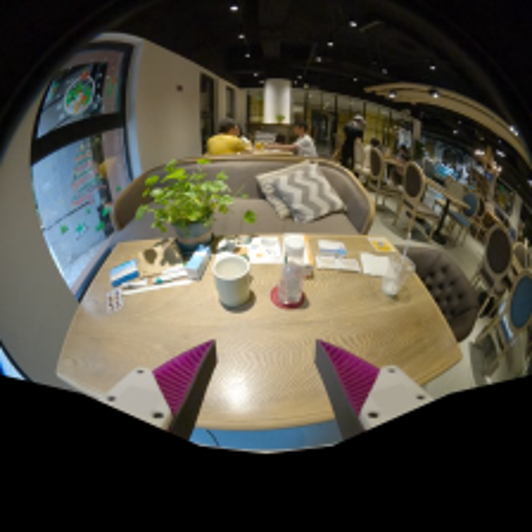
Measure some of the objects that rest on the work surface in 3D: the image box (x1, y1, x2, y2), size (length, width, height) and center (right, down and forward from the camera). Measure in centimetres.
1. white ceramic mug: [211, 254, 252, 306], [8.9, 8.6, 9.6], [-8.1, 3.9, 49.7] cm

